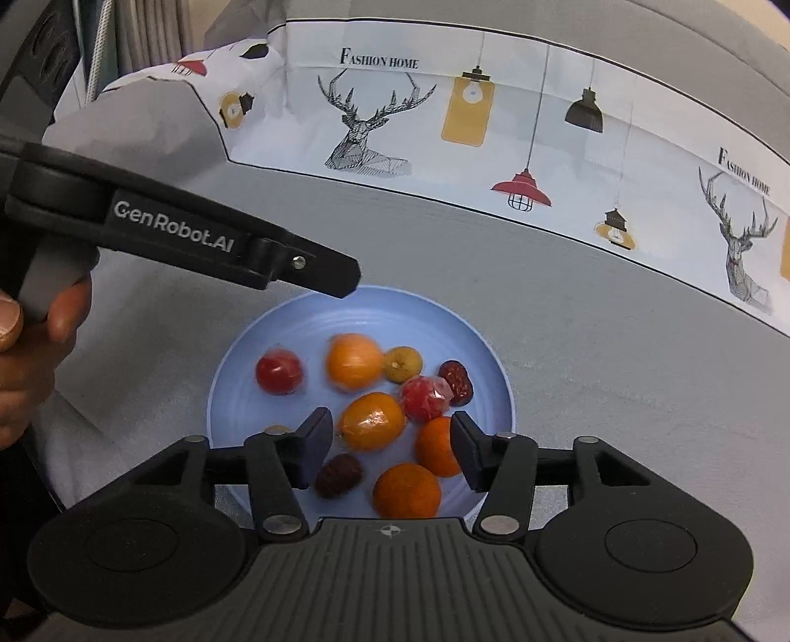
In a camera coordinate system whose z axis points into the scene, would the red fruit seen at column 278, row 371 sit at a lower z than the deer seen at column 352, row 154? Format: JSON
=> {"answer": "yes"}
If the red fruit seen at column 278, row 371 were perfectly sharp in this shot, would any blur on the deer come from it being in front of the focus or behind the focus? Format: JSON
=> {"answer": "behind the focus"}
A list of the two items meant to run from right to left was accidentally written left to right. Which item heads that mistaken list, the red fruit seen at column 278, row 371 or the wrinkled red date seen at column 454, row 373? Format: JSON
=> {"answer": "the red fruit"}
To tow the red fruit seen at column 278, row 371 farther from the wrinkled red date, which way should the robot drag it, left or right? Format: JSON
=> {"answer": "left"}
Discarding the one that sits lower in the picture, which of the wrinkled red date or the deer is kept? Format: JSON
=> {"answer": "the deer"}
